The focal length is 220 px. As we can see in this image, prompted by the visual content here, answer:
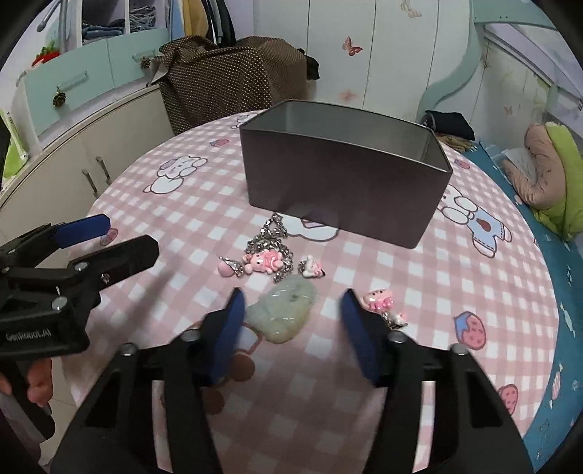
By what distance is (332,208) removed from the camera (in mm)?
156

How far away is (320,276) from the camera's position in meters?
0.138

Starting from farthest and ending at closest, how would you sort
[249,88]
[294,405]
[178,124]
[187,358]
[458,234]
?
1. [178,124]
2. [249,88]
3. [458,234]
4. [294,405]
5. [187,358]

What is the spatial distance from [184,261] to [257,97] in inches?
28.29

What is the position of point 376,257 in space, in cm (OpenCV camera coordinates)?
(5.9, 1.4, 14.8)

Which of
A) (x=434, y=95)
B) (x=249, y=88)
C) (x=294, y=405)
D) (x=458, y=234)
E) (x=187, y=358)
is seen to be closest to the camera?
(x=187, y=358)

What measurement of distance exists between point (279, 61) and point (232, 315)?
0.900 m

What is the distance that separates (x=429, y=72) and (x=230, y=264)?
1.581 metres

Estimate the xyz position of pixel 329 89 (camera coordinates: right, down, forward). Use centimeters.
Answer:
(24.7, -94.8, 120.7)

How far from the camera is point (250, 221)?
6.74 inches

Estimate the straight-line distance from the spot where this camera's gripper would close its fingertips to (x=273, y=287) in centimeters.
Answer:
1.4

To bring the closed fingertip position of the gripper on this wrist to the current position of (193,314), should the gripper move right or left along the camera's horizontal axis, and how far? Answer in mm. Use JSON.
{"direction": "left", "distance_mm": 59}

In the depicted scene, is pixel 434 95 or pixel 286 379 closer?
pixel 286 379

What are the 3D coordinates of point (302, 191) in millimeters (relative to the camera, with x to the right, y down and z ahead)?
(8, -32, 155)

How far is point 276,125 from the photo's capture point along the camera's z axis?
0.187 m

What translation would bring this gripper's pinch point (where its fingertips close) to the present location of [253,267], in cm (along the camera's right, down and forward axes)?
(-2.5, -1.8, 1.0)

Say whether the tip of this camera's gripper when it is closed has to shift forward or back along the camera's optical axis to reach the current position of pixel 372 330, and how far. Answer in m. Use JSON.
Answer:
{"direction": "back", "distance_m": 0.048}

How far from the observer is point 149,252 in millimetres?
103

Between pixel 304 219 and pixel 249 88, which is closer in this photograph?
pixel 304 219

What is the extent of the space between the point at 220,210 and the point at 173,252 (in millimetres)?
53

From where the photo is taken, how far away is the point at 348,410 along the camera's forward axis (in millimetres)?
83

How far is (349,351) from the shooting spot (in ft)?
0.345

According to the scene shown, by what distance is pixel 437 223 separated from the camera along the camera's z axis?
0.564 ft

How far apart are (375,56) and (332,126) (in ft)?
4.383

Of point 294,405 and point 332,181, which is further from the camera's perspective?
point 332,181

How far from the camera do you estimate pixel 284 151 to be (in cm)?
13.7

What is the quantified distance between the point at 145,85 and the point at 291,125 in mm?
936
